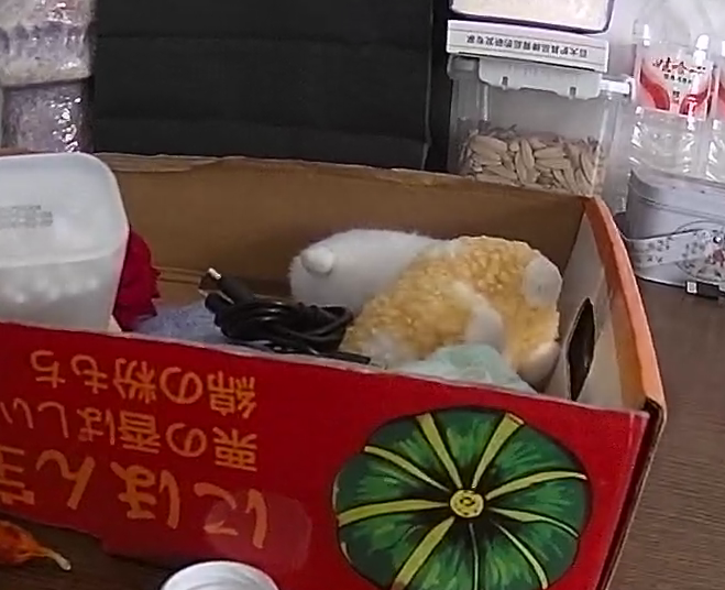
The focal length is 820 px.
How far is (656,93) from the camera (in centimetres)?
55.1

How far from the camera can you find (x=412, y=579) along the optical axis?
0.190m

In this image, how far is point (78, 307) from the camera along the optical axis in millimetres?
210

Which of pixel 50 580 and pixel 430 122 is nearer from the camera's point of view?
pixel 50 580

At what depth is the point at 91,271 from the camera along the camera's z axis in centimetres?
20.5

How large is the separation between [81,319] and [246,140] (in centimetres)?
38.1

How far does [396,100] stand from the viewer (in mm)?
537

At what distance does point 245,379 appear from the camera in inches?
7.00

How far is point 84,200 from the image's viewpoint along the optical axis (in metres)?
0.212

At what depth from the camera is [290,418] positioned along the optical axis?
17.9cm

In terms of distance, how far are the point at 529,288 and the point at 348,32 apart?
0.987 feet

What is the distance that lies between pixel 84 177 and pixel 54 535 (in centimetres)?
10.1

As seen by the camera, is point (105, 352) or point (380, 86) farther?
point (380, 86)

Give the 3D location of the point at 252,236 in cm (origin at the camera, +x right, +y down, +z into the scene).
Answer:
(-5.4, -3.0, 40.9)

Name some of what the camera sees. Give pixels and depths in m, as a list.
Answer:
- box (179, 472): 0.192 m

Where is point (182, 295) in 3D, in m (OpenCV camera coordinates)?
(-0.090, -0.001, 0.406)

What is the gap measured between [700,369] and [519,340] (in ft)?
0.455
